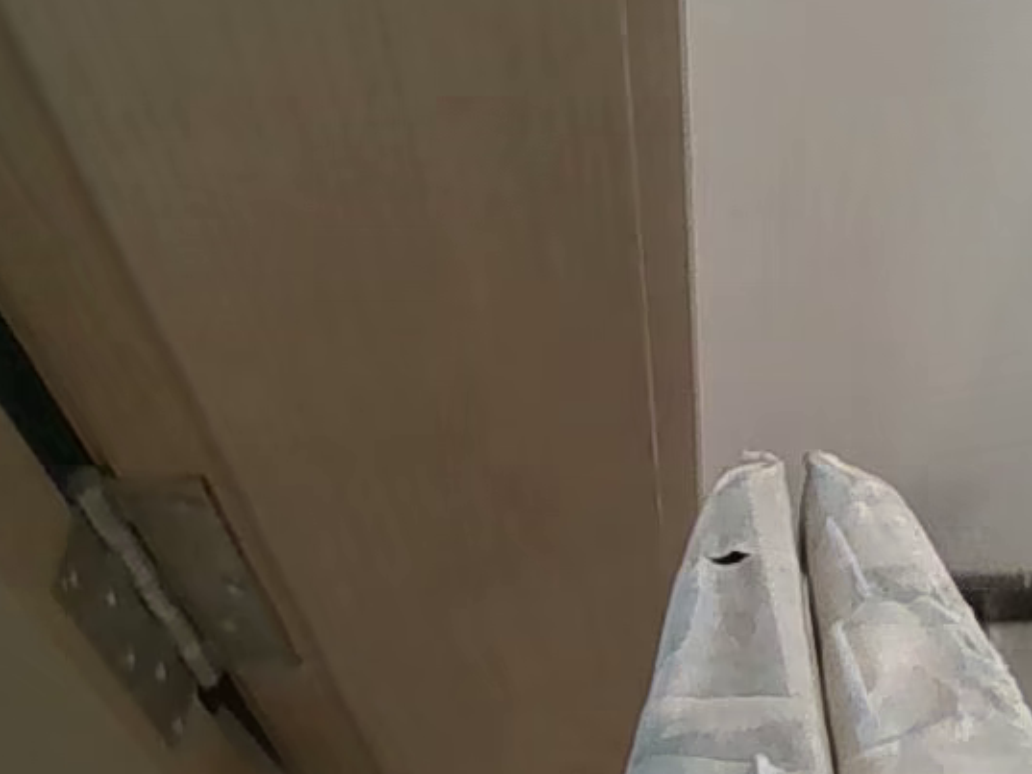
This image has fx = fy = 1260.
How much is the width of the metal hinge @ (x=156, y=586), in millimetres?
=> Around 73 millimetres.
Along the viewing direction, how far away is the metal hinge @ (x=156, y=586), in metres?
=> Around 0.588 metres.
